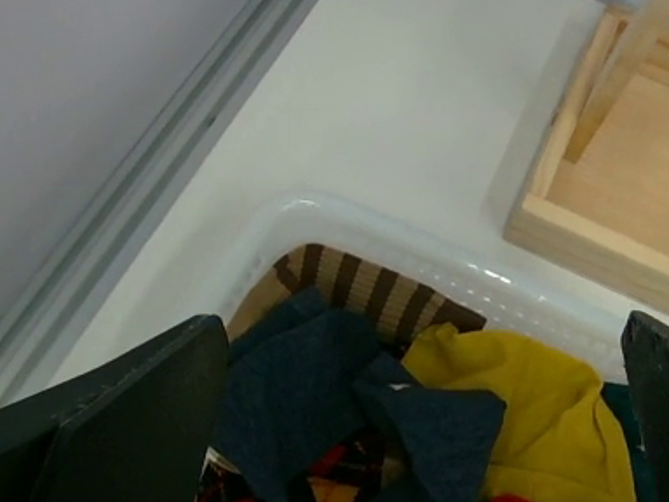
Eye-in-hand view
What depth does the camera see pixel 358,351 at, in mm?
I'd estimate 420 millimeters.
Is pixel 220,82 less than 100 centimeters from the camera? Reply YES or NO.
YES.
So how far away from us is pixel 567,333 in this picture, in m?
About 0.392 meters.
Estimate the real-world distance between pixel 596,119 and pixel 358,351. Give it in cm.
They're about 25.9 centimeters apart.
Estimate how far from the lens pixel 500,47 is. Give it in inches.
Roughly 23.8 inches.
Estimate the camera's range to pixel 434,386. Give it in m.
0.418 meters or so.
